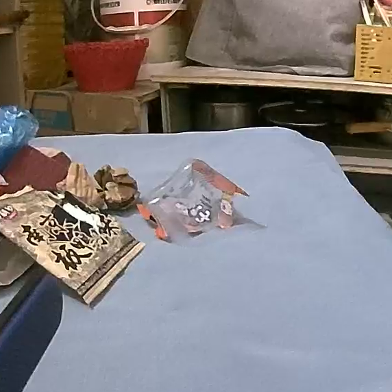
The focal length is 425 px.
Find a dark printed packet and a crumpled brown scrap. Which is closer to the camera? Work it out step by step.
Dark printed packet: pixel (68, 238), depth ≈ 31.3 cm
Crumpled brown scrap: pixel (116, 188), depth ≈ 42.6 cm
Compare the depths: 31.3 < 42.6
Closer: dark printed packet
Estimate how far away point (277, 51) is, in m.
1.049
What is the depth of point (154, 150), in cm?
62.7
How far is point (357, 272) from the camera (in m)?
0.318
